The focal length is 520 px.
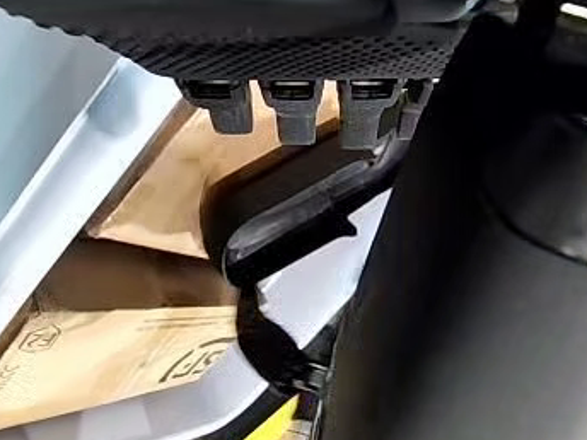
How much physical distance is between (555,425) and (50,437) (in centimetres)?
47.9

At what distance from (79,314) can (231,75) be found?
32.1cm

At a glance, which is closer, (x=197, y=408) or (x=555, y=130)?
(x=555, y=130)

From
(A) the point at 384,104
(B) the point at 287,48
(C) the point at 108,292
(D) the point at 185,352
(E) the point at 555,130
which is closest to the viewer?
(E) the point at 555,130

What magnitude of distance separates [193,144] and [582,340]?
0.355 m

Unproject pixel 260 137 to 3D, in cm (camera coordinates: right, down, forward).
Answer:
(-2.7, -6.7, 41.7)

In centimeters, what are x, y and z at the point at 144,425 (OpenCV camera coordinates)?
(-14.2, 19.7, 52.7)

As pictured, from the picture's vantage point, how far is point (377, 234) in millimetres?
71

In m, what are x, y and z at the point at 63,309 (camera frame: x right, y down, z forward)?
(-0.153, 0.059, 0.366)

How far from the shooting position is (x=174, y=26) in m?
0.061

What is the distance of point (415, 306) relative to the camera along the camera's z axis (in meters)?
0.063

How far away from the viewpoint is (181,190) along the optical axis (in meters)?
0.413

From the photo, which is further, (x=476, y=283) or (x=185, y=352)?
(x=185, y=352)

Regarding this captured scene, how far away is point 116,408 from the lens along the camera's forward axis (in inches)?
20.21

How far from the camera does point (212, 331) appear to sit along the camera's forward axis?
50.6cm

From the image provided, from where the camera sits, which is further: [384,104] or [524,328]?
[384,104]

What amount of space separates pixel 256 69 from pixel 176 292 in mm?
379

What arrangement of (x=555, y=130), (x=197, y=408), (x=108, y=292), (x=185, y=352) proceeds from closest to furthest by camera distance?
(x=555, y=130), (x=108, y=292), (x=185, y=352), (x=197, y=408)

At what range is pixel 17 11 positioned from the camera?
6.2 centimetres

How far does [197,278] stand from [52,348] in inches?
5.13

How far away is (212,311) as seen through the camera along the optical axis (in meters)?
0.479

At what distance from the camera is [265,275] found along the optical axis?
1.522ft
